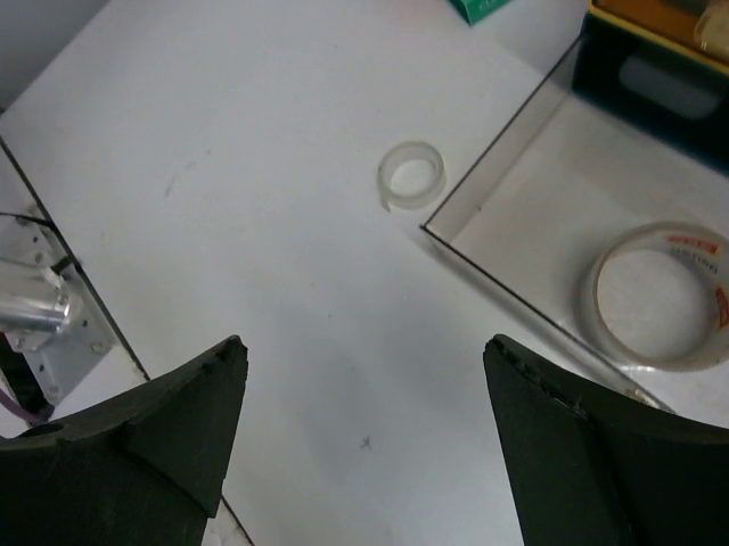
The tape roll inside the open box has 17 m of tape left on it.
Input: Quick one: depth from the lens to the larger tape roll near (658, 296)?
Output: 292 millimetres
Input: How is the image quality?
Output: The image is rather dim and slightly soft, but the main objects are still clear.
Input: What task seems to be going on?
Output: The robot seems to be picking up or sorting rolls of tape on a white table.
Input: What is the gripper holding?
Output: Nothing, it is open and empty
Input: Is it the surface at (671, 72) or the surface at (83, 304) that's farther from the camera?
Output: The surface at (83, 304)
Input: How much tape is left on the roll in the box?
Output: 17 m
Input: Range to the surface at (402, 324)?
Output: 334 millimetres
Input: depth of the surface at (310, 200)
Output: 379 millimetres
